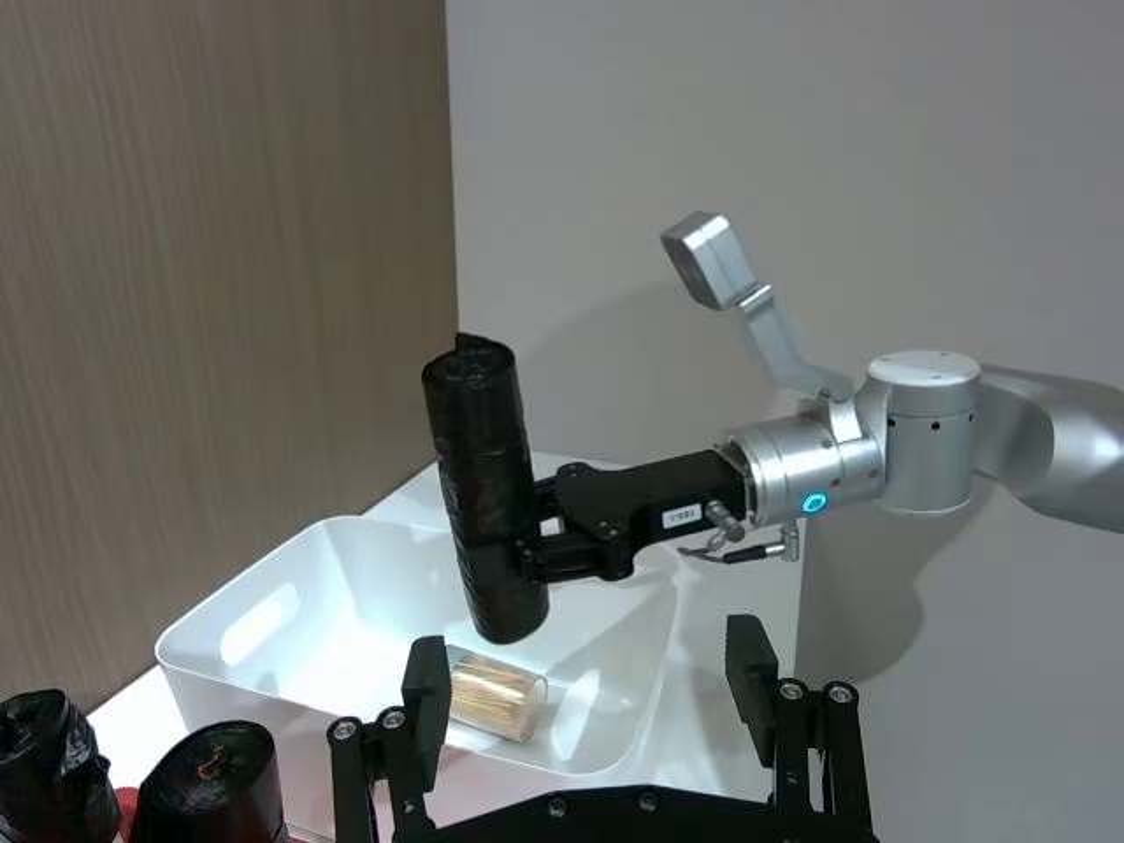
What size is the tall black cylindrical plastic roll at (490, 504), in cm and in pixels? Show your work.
True size ≈ 16.1 cm
Edges: (462, 334), (513, 639)
Size in pixels = √((513 − 462)² + (639 − 334)²) = 309 px
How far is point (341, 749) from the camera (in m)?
0.151
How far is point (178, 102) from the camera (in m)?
0.523
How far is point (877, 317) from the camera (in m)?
0.773
